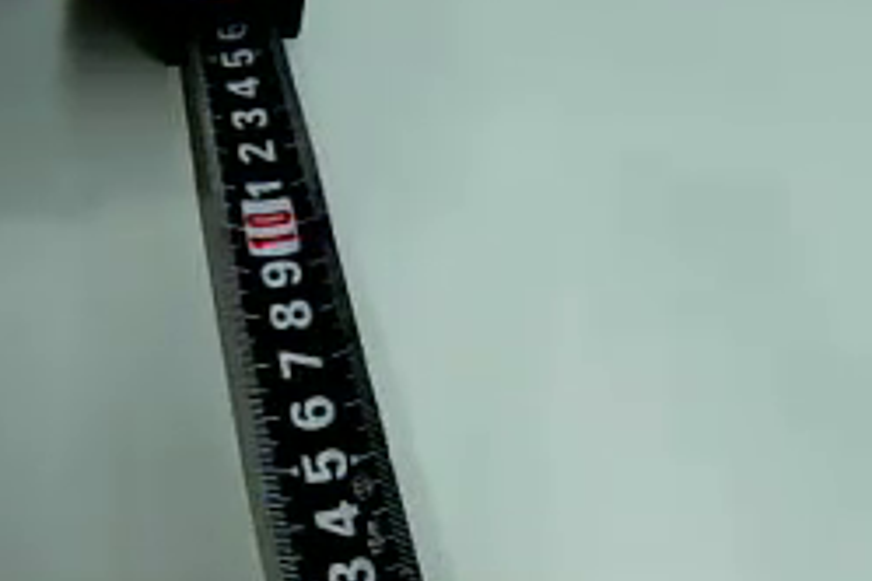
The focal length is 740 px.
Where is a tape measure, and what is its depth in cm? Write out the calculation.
Location: (313, 446)
Endpoints: (235, 410), (367, 376)
Size in pixels = sqrt((367 - 235)^2 + (410 - 376)^2) = 136 px
Real size: about 2.6 cm
Distance from the camera = focal length * real size / size in pixels = 740 * 2.6 / 136 = 14.1 cm
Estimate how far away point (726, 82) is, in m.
0.17
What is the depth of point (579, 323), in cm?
15.0
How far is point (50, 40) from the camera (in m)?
0.17
